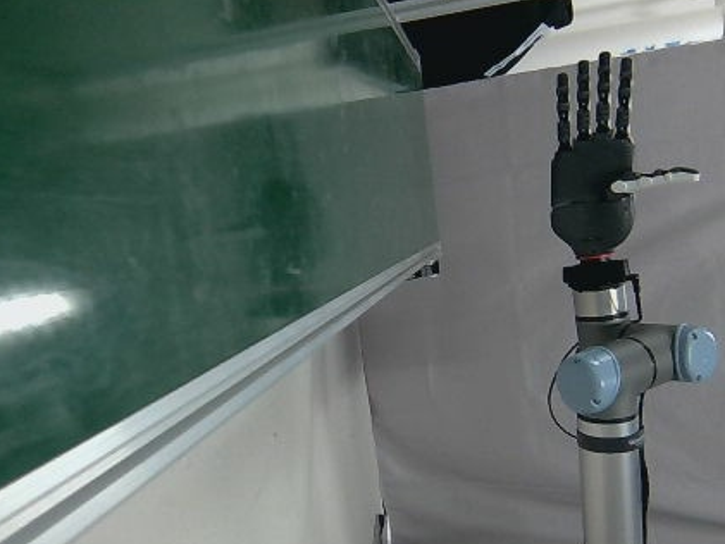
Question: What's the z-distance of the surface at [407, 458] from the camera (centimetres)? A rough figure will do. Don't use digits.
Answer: One hundred forty-nine centimetres

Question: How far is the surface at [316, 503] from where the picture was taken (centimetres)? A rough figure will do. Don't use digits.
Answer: One hundred twenty centimetres

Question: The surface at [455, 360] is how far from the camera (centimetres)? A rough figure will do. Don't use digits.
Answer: One hundred forty-six centimetres

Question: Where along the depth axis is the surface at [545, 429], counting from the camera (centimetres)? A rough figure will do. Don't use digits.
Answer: One hundred forty-four centimetres

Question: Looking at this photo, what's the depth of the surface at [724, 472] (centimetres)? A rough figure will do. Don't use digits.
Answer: One hundred thirty-nine centimetres

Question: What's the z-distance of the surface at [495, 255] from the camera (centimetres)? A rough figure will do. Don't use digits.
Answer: One hundred forty-four centimetres

